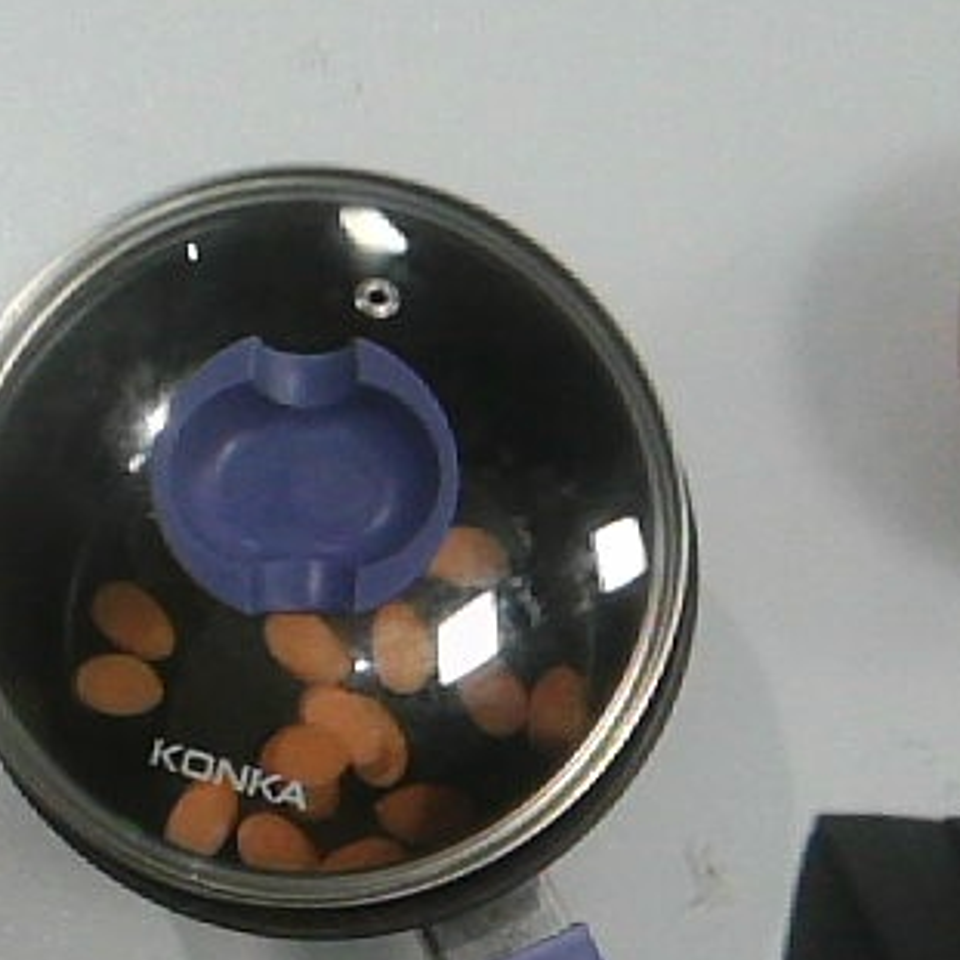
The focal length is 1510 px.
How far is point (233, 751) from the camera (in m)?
0.339
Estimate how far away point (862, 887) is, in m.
0.093
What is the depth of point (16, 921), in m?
0.416
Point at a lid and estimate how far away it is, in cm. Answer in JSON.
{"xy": [313, 526], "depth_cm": 30.5}
